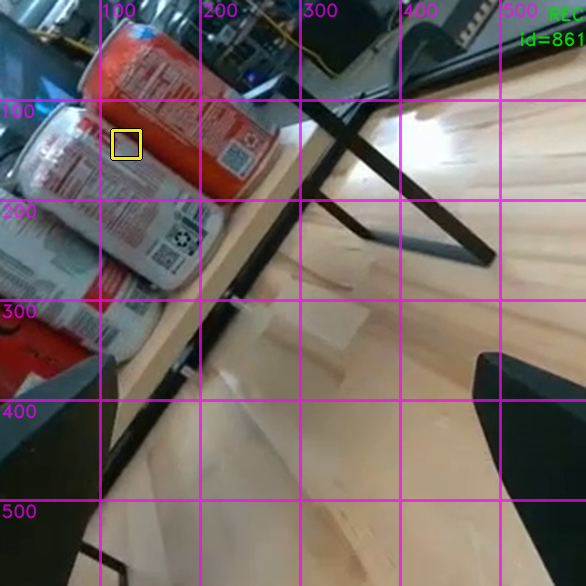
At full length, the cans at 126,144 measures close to 126 mm.
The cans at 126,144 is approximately 62 mm in width.
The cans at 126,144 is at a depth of 352 mm.
